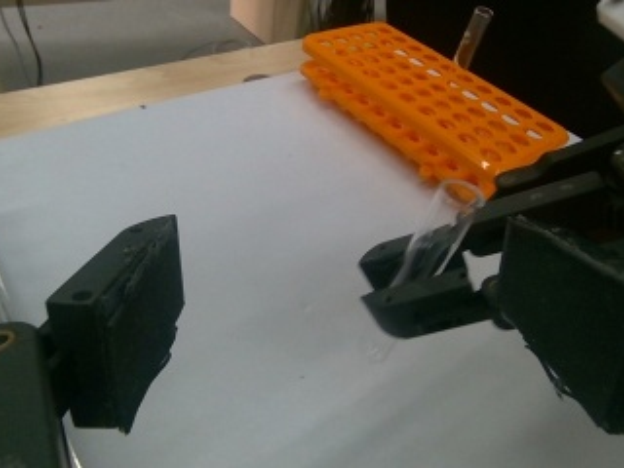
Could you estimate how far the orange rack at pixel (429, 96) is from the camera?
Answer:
roughly 387 millimeters
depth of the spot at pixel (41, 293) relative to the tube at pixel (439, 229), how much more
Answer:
roughly 79 millimeters
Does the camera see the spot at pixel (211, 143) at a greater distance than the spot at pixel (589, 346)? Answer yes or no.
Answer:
yes
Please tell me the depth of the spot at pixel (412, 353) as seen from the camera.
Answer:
roughly 259 millimeters
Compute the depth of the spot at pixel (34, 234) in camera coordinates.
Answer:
roughly 267 millimeters
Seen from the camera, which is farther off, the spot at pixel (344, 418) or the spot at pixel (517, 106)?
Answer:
the spot at pixel (517, 106)
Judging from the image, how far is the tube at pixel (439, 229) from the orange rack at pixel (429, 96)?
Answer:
roughly 264 millimeters
